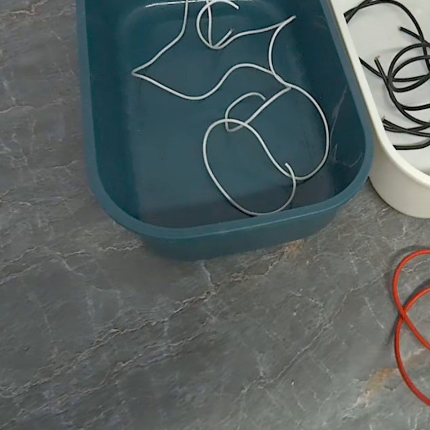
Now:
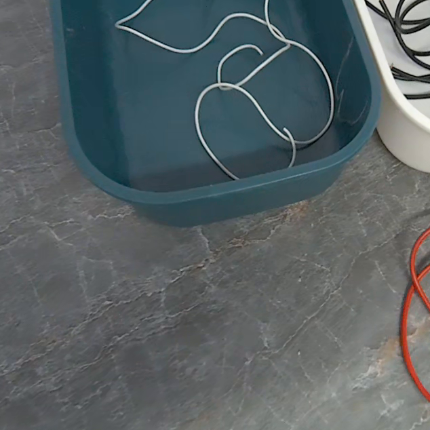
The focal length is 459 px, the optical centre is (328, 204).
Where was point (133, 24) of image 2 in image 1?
[148, 72]
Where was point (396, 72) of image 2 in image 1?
[387, 124]
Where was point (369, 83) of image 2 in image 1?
[364, 135]
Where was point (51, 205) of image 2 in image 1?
[63, 237]
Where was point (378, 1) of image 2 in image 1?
[372, 61]
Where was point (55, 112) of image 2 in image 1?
[72, 150]
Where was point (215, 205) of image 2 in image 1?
[221, 241]
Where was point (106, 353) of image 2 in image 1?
[111, 378]
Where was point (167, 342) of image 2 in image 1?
[169, 369]
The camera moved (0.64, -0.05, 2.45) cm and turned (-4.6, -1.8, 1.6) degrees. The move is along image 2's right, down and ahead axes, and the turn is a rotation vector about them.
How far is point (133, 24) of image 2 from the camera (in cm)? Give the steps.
In image 1: (148, 72)
Lens distortion: small, but non-square pixels can throw off triangulation
Estimated depth ≈ 32.4 cm
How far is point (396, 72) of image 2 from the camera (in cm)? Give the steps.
In image 1: (387, 124)
Lens distortion: small, but non-square pixels can throw off triangulation
Estimated depth ≈ 33.5 cm
